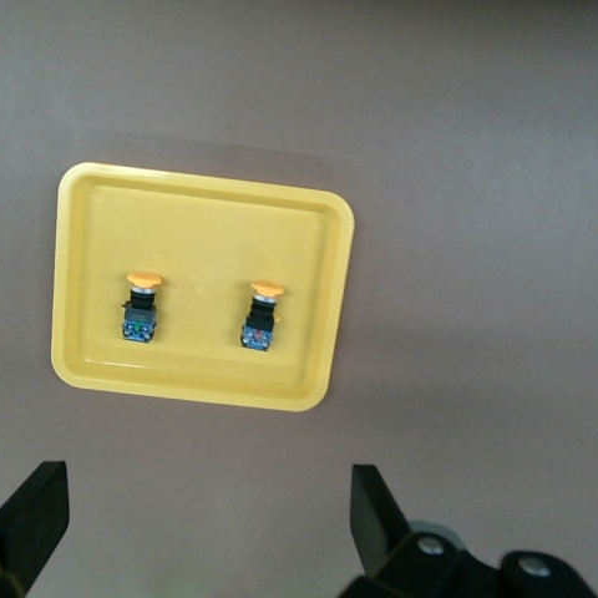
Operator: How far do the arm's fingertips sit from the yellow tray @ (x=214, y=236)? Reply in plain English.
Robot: The yellow tray @ (x=214, y=236) sits 432 mm from the gripper's fingertips.
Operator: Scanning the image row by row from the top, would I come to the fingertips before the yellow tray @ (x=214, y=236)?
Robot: No.
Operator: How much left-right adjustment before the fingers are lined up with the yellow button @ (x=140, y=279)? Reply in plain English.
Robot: For the fingers to line up with the yellow button @ (x=140, y=279), the hand should shift 108 mm to the left.
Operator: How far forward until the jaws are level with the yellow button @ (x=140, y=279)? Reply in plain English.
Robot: The fingertips would draw level with the yellow button @ (x=140, y=279) after a forward move of 398 mm.
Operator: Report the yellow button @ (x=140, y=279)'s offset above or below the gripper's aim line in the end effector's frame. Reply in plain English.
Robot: To bring the jaws onto the yellow button @ (x=140, y=279) vertically in the wrist view, the gripper should travel 39 mm up.
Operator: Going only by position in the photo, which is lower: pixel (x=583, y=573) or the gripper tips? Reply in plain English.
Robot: Pixel (x=583, y=573) is lower in the photo.
